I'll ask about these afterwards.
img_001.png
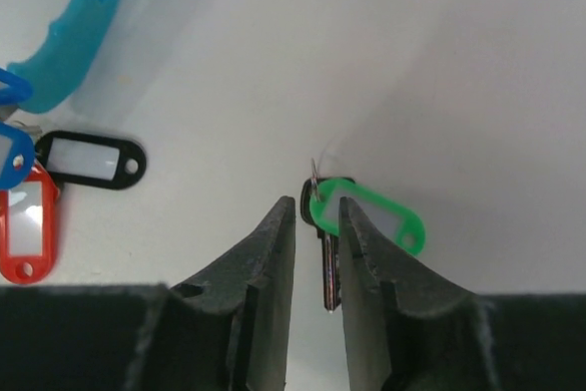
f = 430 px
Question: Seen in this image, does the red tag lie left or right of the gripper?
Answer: left

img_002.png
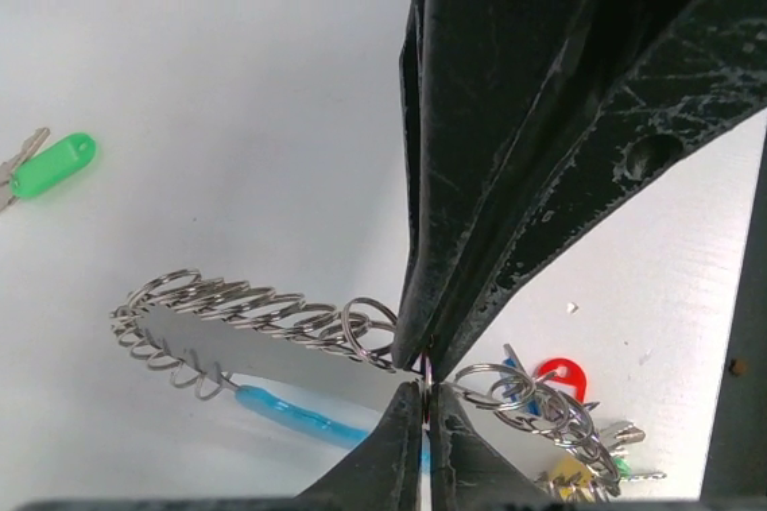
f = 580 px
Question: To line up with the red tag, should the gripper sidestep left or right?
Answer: right

